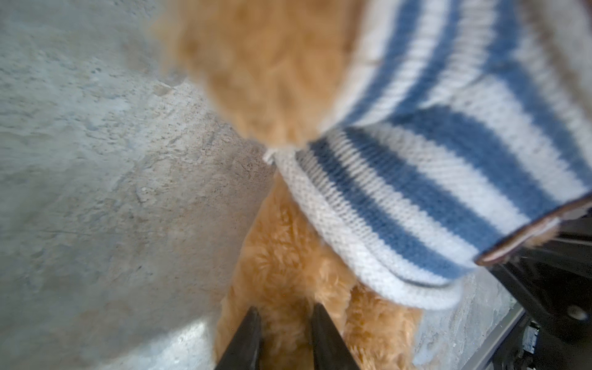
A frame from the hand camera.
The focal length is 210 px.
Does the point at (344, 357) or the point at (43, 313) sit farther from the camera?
The point at (43, 313).
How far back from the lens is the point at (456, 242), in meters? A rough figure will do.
0.07 m.
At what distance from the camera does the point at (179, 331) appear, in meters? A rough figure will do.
0.12 m.
